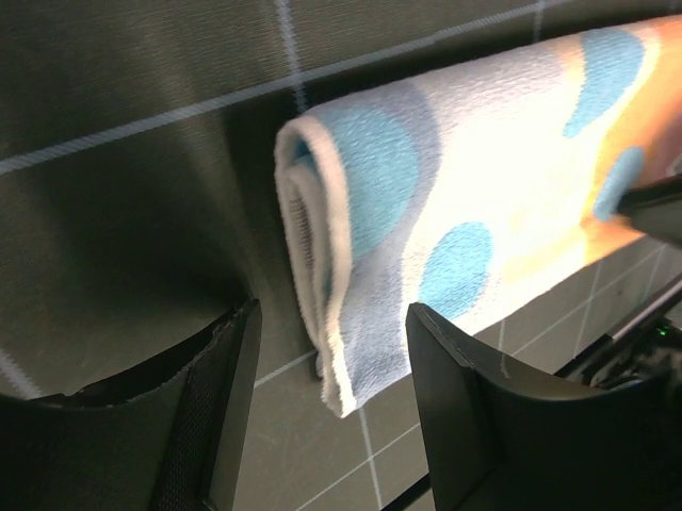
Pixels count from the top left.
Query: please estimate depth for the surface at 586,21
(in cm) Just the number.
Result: 18.0
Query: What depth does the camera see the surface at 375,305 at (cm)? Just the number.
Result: 15.9
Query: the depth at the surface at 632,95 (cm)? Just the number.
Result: 18.1
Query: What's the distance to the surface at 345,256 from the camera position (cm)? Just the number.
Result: 13.1
